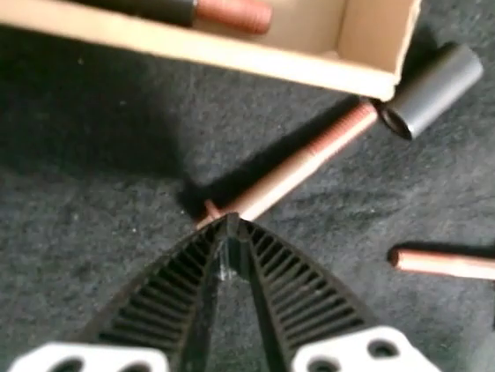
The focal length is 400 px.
[request] how wide the loose sleeve at [433, 85] is in centimeters?
[reply] 1.6cm
[request] How distant is the copper bolt at [295, 165] from the black cloth at [107, 143]?
(a) 3.2cm
(b) 1.7cm
(c) 5.8cm
(d) 10.8cm
[reply] c
[request] How far does the camera sit from the black cloth at [107, 143]?
(a) 2.7cm
(b) 12.1cm
(c) 25.7cm
(d) 5.7cm
[reply] b
